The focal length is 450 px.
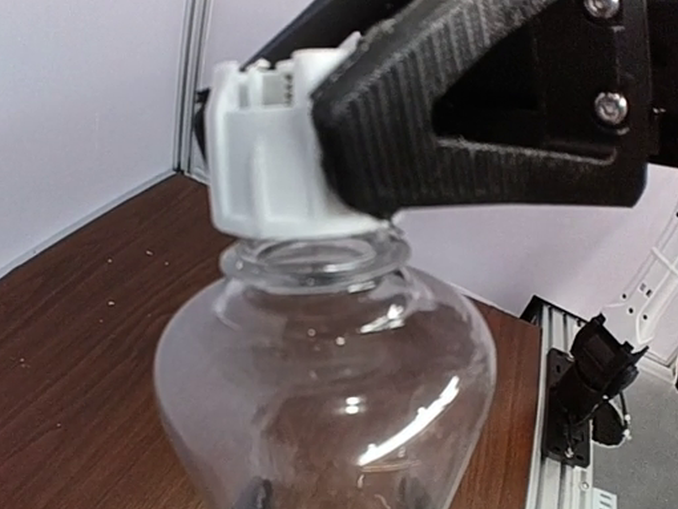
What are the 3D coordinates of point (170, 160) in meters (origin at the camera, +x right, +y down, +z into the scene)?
(-0.327, -0.185, 0.819)

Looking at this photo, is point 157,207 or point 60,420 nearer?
point 60,420

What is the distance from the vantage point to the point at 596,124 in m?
0.074

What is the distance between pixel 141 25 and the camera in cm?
59.6

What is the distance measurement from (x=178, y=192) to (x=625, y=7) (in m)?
0.769

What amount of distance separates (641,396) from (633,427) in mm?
80

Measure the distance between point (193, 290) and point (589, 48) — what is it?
556 mm

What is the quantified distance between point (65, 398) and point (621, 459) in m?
0.671

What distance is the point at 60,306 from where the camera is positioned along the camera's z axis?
48.1 centimetres

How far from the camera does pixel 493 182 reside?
0.216ft

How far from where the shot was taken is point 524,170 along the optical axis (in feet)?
0.224

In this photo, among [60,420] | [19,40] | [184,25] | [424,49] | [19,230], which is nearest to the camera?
[424,49]

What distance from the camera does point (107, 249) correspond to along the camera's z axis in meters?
0.588

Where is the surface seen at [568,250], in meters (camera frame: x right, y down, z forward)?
(0.370, -0.008, 0.659)

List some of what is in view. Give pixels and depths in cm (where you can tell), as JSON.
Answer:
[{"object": "bottle", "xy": [325, 382]}, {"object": "white cap", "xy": [271, 144], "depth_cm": 5.6}]

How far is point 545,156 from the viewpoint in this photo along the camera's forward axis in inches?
2.72

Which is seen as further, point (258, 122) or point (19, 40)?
point (19, 40)

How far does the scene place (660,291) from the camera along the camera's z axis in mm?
385
